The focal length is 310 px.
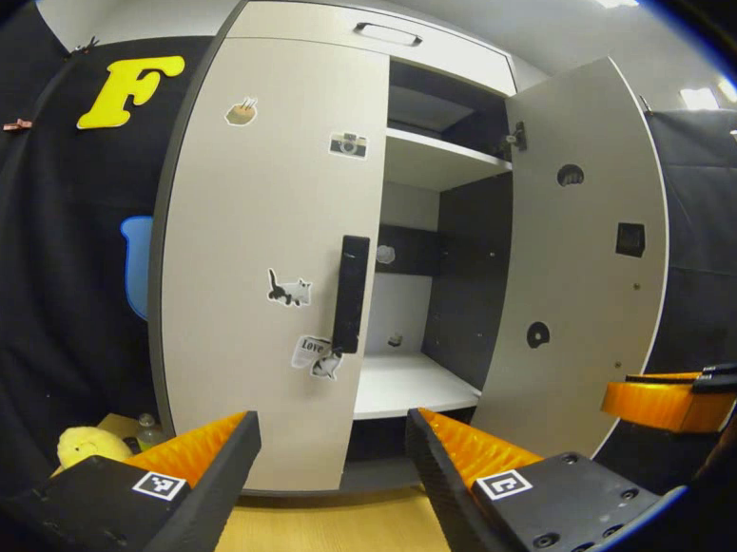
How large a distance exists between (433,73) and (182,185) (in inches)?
16.83

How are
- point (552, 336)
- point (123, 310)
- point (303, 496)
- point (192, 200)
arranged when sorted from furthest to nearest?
point (123, 310) → point (303, 496) → point (552, 336) → point (192, 200)

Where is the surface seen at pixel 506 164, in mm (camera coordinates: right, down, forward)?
(238, -209, 446)

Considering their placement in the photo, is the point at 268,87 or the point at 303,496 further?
the point at 303,496

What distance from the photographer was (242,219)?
315mm

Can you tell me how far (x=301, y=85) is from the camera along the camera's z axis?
1.033ft

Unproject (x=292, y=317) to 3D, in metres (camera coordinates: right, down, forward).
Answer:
(-0.088, 0.056, 0.344)

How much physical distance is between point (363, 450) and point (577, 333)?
49.5 centimetres

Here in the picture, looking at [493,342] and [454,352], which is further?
[454,352]

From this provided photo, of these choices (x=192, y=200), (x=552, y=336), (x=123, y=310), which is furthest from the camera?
(x=123, y=310)

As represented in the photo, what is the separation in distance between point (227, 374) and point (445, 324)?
0.470 m

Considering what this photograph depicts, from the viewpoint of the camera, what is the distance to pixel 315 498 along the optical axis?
1.537 feet

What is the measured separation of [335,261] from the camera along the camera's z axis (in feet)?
1.145

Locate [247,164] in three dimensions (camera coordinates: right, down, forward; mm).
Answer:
(-136, -147, 310)

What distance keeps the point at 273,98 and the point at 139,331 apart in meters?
0.694

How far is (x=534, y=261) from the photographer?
15.51 inches

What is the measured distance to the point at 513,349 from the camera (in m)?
0.418

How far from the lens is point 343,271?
1.050 ft

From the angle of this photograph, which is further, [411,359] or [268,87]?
[411,359]

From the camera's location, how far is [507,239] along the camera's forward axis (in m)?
0.467

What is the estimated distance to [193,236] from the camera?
301mm

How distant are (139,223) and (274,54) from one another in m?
0.548

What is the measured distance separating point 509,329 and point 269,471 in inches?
17.76
